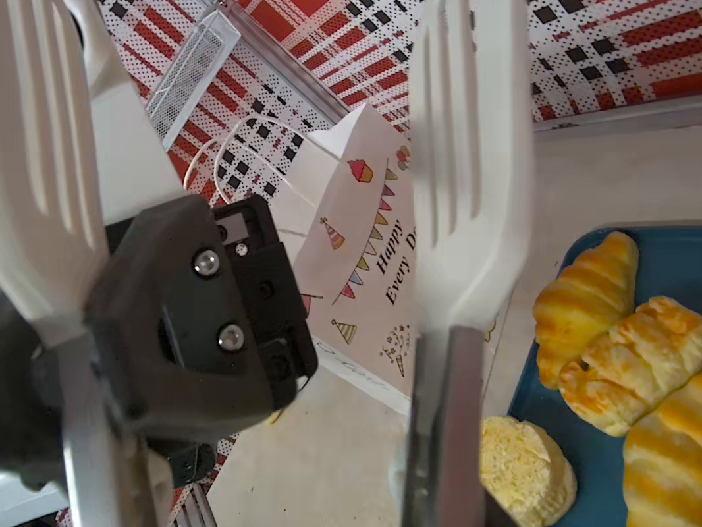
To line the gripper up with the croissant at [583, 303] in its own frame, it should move 26.4 cm right and 13.2 cm down.
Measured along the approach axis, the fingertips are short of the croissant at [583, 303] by 26.1 cm.
